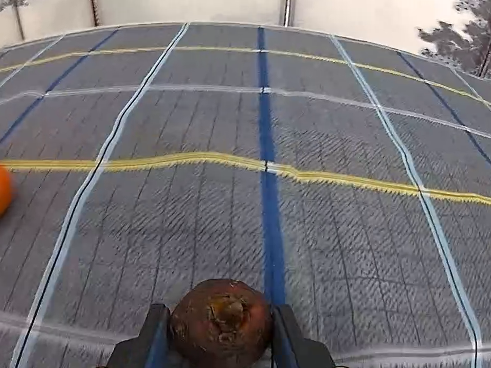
Let's figure out how wide the dark brown fruit located at column 221, row 333 is. (Unit: metres) Tell me briefly. Just about 0.034 m.
What's the distance from my viewpoint to the dark brown fruit located at column 221, row 333 (metres)? Tell me briefly. Depth: 0.104 m.
